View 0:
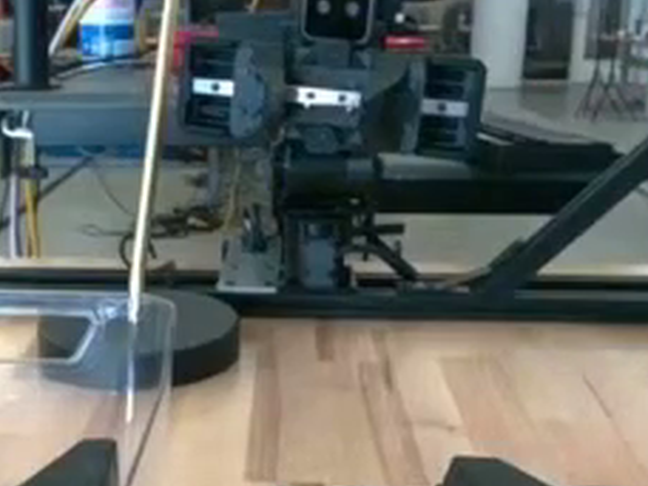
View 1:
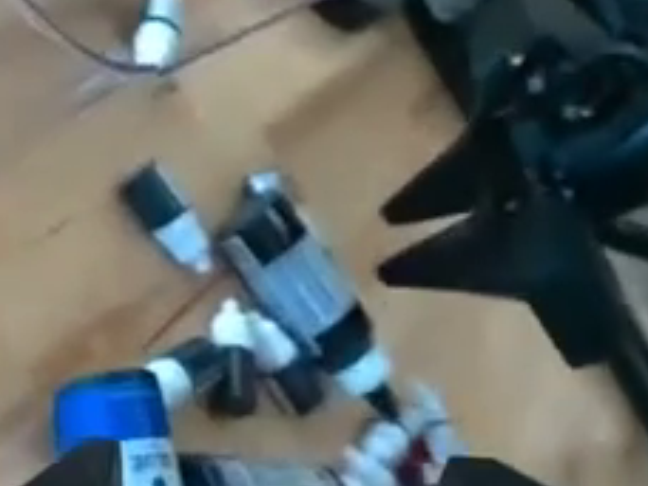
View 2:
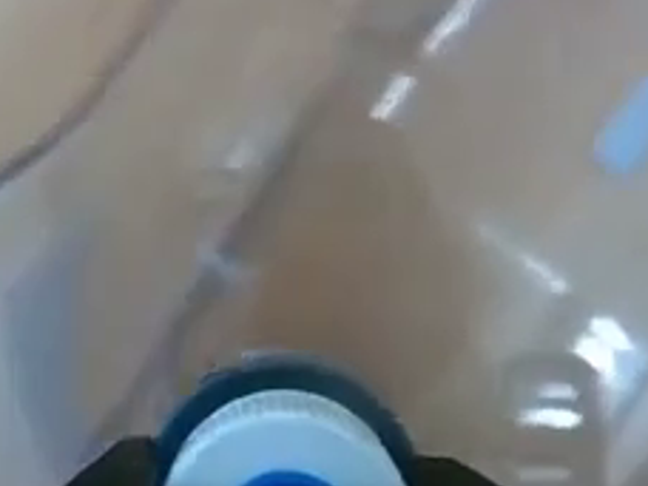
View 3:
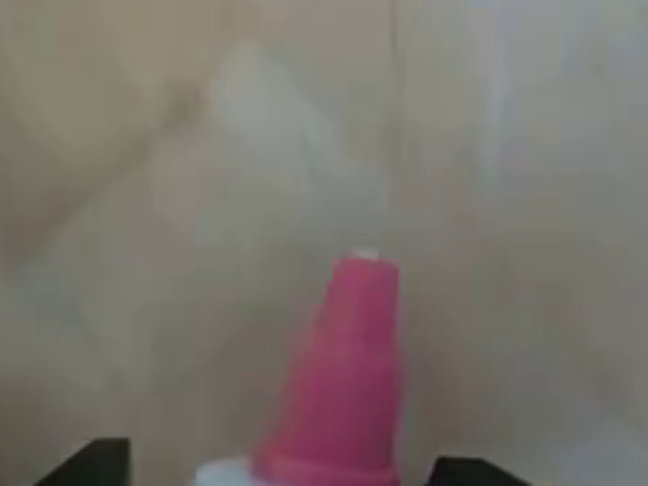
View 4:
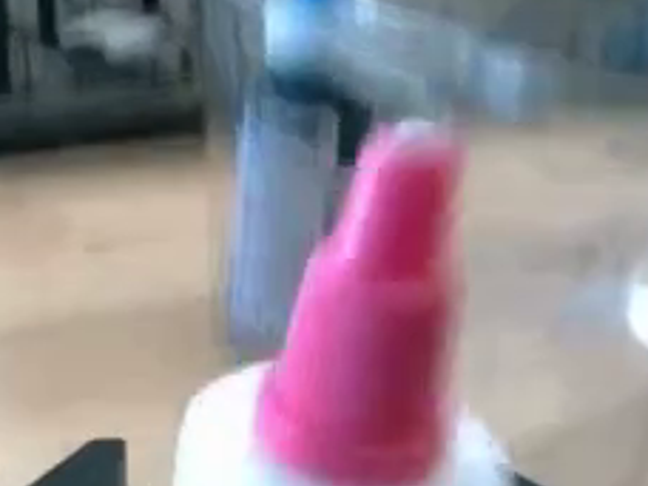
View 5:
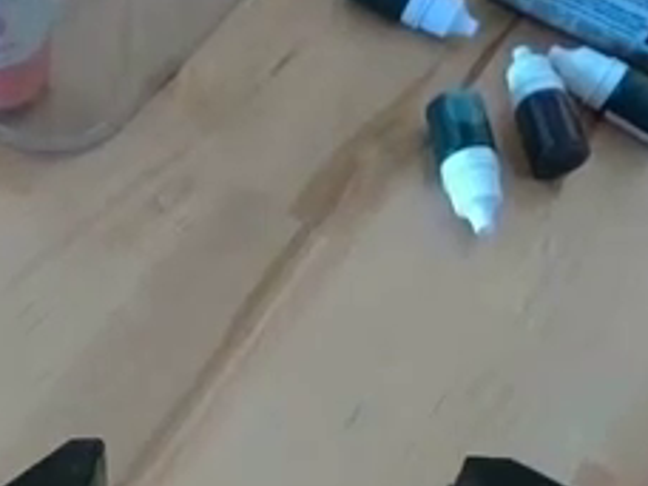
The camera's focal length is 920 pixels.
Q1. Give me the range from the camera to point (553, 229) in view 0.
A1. 77.2 centimeters.

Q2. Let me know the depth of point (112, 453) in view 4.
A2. 9.8 centimeters.

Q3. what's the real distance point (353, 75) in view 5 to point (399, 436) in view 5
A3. 12.9 centimeters.

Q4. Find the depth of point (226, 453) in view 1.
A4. 28.6 centimeters.

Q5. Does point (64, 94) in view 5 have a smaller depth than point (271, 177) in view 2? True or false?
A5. False.

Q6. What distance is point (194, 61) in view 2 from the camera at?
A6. 19.6 centimeters.

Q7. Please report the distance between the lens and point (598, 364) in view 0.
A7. 66.0 centimeters.

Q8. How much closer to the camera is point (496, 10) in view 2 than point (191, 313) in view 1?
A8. 10.2 centimeters.

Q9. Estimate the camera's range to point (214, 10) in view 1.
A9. 37.2 centimeters.

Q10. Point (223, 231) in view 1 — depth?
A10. 32.5 centimeters.

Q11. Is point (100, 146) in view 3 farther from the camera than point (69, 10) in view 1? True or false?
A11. False.

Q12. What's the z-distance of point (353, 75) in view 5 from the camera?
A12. 32.3 centimeters.

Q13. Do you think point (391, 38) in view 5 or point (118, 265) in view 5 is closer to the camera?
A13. Point (118, 265) in view 5.

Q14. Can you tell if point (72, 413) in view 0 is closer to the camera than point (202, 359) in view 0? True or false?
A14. True.

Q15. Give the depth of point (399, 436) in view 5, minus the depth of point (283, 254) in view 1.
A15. -7.9 centimeters.

